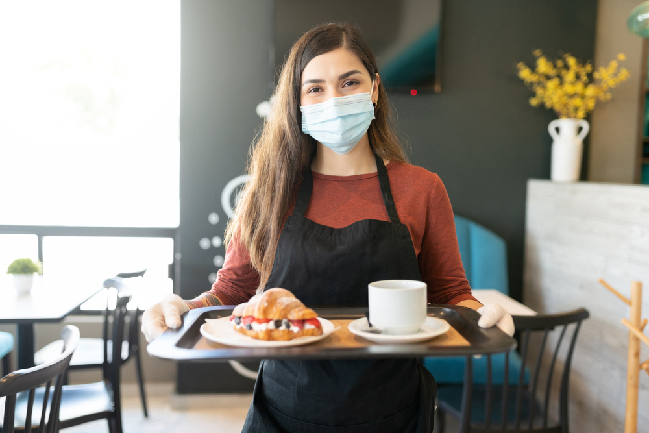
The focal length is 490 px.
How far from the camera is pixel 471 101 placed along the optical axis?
2998 mm

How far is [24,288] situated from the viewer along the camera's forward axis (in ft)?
7.84

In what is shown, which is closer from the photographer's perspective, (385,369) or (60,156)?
(385,369)

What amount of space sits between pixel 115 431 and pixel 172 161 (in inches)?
67.1

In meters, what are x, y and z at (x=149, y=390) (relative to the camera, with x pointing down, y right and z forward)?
(1.16, -1.16, 3.22)

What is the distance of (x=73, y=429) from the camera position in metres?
2.75

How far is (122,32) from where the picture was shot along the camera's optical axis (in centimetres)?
314

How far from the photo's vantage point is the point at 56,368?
1404 millimetres

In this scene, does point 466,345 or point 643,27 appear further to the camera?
point 643,27

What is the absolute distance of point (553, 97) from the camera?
2777 millimetres

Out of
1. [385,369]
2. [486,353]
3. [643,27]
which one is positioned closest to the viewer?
[486,353]

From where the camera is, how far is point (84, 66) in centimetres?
314

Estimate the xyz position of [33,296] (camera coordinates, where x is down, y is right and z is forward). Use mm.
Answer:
(387, -1410, 2352)

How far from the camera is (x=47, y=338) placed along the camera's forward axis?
3.22 meters

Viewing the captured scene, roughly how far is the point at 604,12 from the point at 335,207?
8.91ft

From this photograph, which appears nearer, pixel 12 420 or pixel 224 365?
pixel 12 420

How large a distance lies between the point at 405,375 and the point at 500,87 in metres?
2.39

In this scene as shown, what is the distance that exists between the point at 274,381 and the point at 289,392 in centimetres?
6

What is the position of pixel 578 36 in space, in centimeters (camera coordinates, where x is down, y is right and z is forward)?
(-110, 154, 295)

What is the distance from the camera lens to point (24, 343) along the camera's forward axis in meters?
2.19

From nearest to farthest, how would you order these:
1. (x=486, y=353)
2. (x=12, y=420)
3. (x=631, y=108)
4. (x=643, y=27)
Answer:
(x=486, y=353)
(x=12, y=420)
(x=643, y=27)
(x=631, y=108)

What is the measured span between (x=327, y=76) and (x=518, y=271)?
7.79 ft

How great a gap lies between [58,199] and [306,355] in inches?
118
